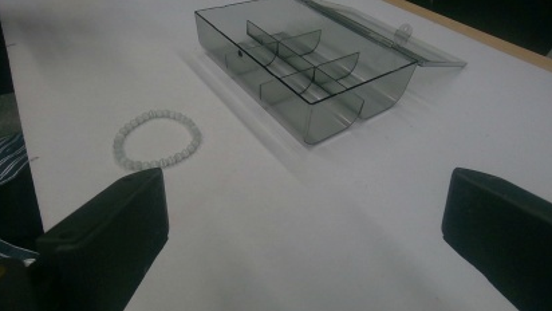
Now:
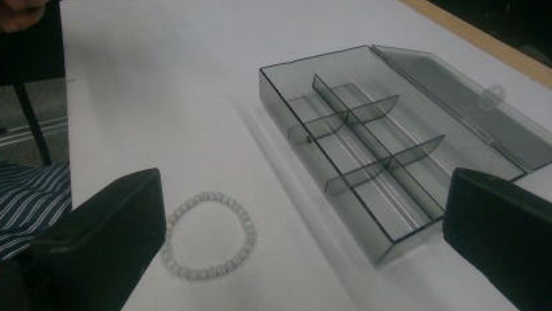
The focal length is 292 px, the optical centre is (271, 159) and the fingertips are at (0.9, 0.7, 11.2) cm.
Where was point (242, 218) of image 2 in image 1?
[188, 125]
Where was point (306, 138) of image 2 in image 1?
[245, 68]
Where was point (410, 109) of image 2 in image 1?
[333, 45]
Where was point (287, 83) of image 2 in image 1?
[221, 21]
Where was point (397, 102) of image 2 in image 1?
[321, 39]
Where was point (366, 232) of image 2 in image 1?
[300, 123]
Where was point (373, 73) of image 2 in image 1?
[298, 17]
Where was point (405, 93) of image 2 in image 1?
[326, 29]
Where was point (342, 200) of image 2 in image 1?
[279, 107]
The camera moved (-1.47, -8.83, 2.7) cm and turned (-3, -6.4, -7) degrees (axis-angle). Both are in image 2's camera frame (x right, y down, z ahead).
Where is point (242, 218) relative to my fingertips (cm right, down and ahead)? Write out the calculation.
Match in image 1: (188, 125)
Lens distortion: small
Without the rotation = (188, 125) rotated by (3, 6.4, 7) degrees = (227, 103)
Disparity in y = 103 − 218 = -115 px
Pixels from centre = 103 − 159 = -56 px
Depth = (focal length × move down − pixels from centre × move ahead) ÷ disparity = (292 × (-8.83) − (-56) × 2.7) ÷ (-115) = (-2578.36 − (-151.2)) ÷ (-115) = -2427.16 ÷ (-115) = 21.1 cm
Right of the camera = (x − centre x) × depth ÷ focal length = (242 − 271) × 21.1 ÷ 292 = -2.1 cm
Down from the camera = (y − centre y) × depth ÷ focal length = (218 − 159) × 21.1 ÷ 292 = 4.3 cm
From the fingertips = (right, down, depth) − fingertips = (-2.1, 4.3, 21.1) − (0.9, 0.7, 11.2) = (-3.0, 3.6, 9.9) cm
If I closed now, would that point be between the fingertips? no
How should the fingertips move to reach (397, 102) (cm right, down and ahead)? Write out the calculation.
Match in image 1: (321, 39)
Lens distortion: small
Without the rotation = (321, 39) rotated by (3, 6.4, 7) degrees = (373, 26)
Disparity in y = 26 − 102 = -76 px
Pixels from centre = 26 − 159 = -133 px
Depth = (focal length × move down − pixels from centre × move ahead) ÷ disparity = (292 × (-8.83) − (-133) × 2.7) ÷ (-76) = (-2578.36 − (-359.1)) ÷ (-76) = -2219.26 ÷ (-76) = 29.2 cm
Right of the camera = (x − centre x) × depth ÷ focal length = (397 − 271) × 29.2 ÷ 292 = 12.6 cm
Down from the camera = (y − centre y) × depth ÷ focal length = (102 − 159) × 29.2 ÷ 292 = -5.7 cm
From the fingertips = (right, down, depth) − fingertips = (12.6, -5.7, 29.2) − (0.9, 0.7, 11.2) = (11.7, -6.4, 18.0) cm
If I closed now, would that point be between the fingertips? no
